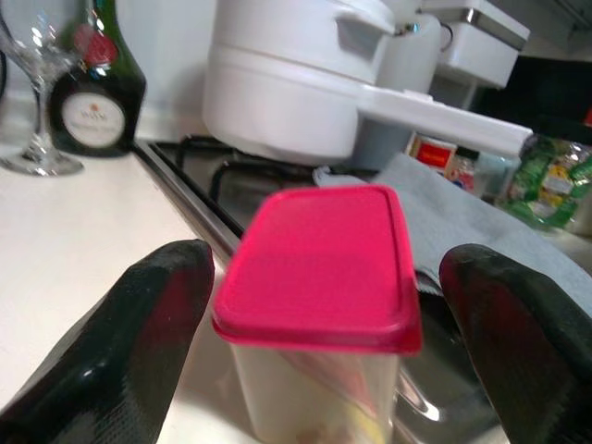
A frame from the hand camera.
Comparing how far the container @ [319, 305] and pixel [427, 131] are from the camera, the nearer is the container @ [319, 305].
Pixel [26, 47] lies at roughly 12.4 in from the camera.
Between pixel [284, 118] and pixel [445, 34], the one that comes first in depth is pixel [284, 118].
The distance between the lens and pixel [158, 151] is 17.4 in.
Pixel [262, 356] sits 4.6 in from the camera.
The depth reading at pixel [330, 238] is 5.7 in.
